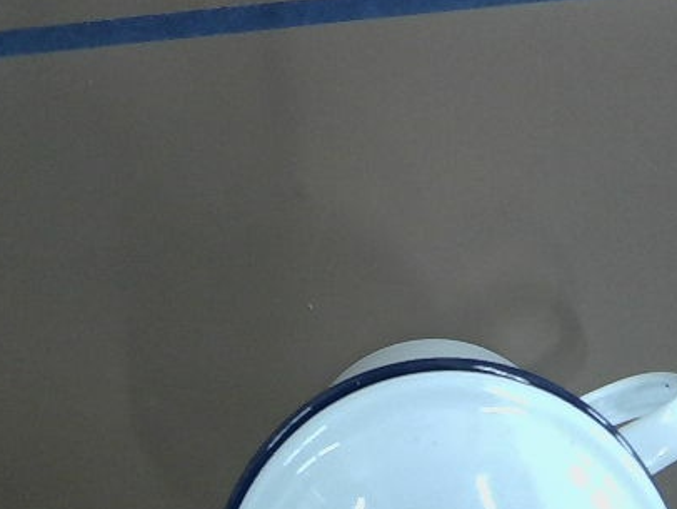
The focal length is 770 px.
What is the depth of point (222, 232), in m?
0.286
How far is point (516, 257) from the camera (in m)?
0.284
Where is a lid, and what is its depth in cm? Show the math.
Position in the image: (427, 476)
Endpoints: (234, 493), (657, 493)
Size in the image = 657 − 234 = 423 px
Actual size ≈ 9.8 cm
Distance = focal length × actual size / size in the image = 770 × 9.8 / 423 = 17.8 cm
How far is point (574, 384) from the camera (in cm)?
28.3
